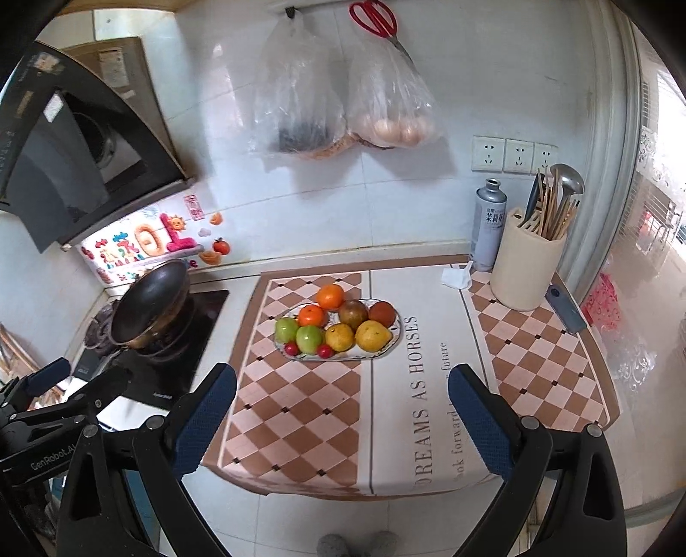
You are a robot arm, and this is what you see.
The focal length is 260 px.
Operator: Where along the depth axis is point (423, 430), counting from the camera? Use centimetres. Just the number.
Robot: 39.7
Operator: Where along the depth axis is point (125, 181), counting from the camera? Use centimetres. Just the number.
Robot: 46.5
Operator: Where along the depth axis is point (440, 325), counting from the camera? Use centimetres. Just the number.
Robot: 55.0
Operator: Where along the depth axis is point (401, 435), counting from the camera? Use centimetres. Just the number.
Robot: 40.0
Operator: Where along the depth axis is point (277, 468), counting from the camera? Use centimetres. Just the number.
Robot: 38.4
